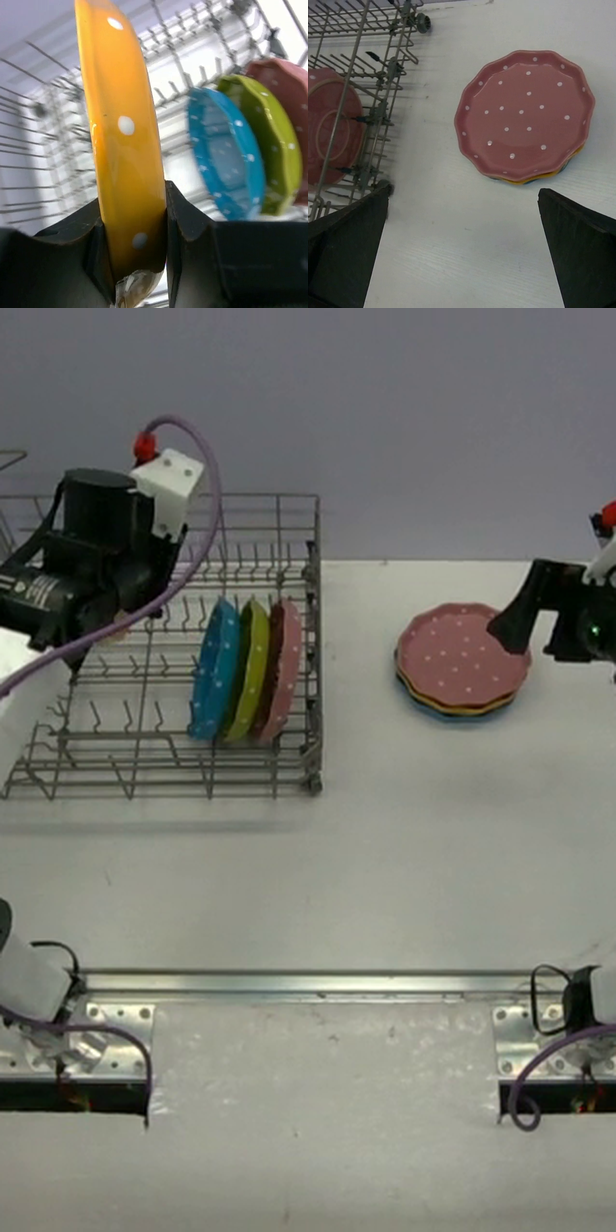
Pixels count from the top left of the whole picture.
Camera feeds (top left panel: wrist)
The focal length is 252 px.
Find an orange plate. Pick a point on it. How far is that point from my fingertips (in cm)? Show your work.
Where the fingertips would meet: at (143, 184), depth ≈ 14.9 cm
Orange plate: at (123, 129), depth ≈ 8.6 cm
Ahead = object depth - fingertip depth = 8.6 - 14.9 = -6.3 cm
Right of the fingertips ≈ -0.4 cm
Down from the fingertips ≈ -2.6 cm
Distance = √(ahead² + right² + down²) = √((-6.3)² + (-0.4)² + (-2.6)²) = 6.8 cm
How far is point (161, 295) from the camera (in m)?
0.442
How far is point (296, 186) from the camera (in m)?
0.253
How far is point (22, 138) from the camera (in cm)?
49.8
